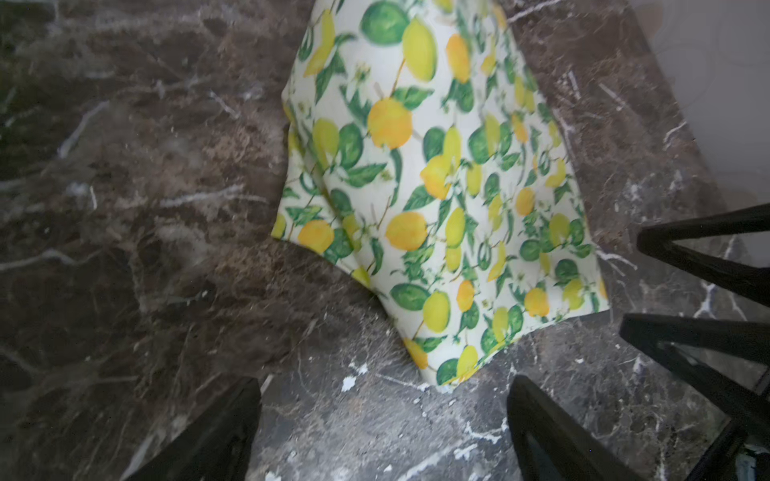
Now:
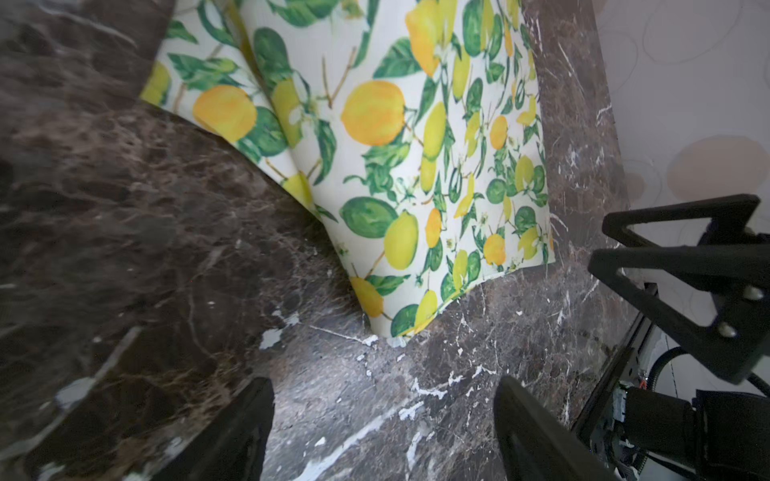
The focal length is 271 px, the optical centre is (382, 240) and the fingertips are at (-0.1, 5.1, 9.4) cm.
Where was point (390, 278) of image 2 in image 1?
[430, 339]
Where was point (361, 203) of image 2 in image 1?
[404, 287]
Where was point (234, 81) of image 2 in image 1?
[320, 216]
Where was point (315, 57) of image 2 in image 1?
[366, 203]
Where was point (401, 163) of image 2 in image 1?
[428, 259]
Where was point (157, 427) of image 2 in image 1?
[282, 442]
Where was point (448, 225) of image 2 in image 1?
[481, 288]
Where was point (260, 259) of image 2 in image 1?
[339, 325]
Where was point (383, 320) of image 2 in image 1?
[429, 371]
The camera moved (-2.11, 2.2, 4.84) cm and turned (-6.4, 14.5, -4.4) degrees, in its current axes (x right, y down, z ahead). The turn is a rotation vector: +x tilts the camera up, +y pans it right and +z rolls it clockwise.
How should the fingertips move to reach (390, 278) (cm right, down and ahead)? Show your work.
In image 1: (430, 339)
Lens distortion: small
Corrected for the turn = (430, 339) rotated by (6.4, -14.5, 4.4) degrees = (354, 306)
Shift in x = 354 − 390 = -36 px
Pixels from centre = 354 − 382 = -28 px
Depth = (focal length × move right − pixels from centre × move ahead) / shift = (271 × (-2.11) − (-28) × 4.84) / (-36) = (-571.81 − (-135.52)) / (-36) = -436.29 / (-36) = 12.1 cm
Right of the camera = (x − centre x) × depth / focal length = (390 − 382) × 12.1 / 271 = 0.4 cm
Down from the camera = (y − centre y) × depth / focal length = (278 − 240) × 12.1 / 271 = 1.7 cm
Offset = (right, down, depth) − fingertips = (0.4, 1.7, 12.1) − (-0.1, 5.1, 9.4) = (0.5, -3.4, 2.7) cm
Between the fingers? no
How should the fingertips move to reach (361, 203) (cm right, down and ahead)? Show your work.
In image 1: (404, 287)
Lens distortion: small, but non-square pixels can throw off triangulation
Estimated depth ≈ 11.3 cm
Right of the camera = (x − centre x) × depth / focal length = (361 − 382) × 11.3 / 271 = -0.9 cm
Down from the camera = (y − centre y) × depth / focal length = (203 − 240) × 11.3 / 271 = -1.5 cm
Offset = (right, down, depth) − fingertips = (-0.9, -1.5, 11.3) − (-0.1, 5.1, 9.4) = (-0.8, -6.6, 1.9) cm
Between the fingers? no
